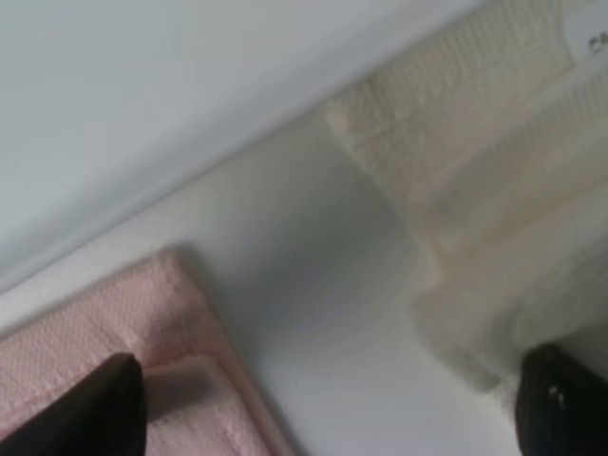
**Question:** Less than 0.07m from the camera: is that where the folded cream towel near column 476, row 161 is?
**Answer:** no

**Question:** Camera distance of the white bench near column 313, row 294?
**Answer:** 0.120m

